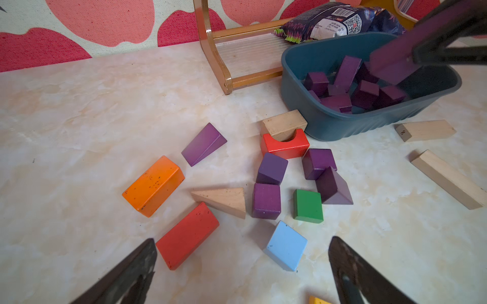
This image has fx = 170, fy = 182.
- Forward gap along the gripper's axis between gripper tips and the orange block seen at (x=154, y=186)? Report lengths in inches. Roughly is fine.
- 4 inches
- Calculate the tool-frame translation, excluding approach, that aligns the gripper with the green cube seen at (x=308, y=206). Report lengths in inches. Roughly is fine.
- right: 3 inches, then down: 2 inches
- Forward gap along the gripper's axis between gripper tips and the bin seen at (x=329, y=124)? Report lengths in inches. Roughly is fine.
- 6 inches
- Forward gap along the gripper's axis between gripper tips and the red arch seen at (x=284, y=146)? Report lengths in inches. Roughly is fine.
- 5 inches
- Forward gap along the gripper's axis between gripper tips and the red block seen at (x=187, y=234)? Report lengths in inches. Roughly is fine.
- 2 inches
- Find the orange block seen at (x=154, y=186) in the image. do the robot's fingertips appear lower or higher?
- lower
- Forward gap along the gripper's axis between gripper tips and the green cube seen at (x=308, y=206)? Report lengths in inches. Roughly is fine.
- 3 inches
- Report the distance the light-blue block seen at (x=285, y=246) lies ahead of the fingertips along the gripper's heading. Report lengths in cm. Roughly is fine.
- 4 centimetres
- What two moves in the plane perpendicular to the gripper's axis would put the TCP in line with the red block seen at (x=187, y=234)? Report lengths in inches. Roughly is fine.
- left: 2 inches, then down: 3 inches
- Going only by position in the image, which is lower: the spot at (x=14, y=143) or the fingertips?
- the fingertips
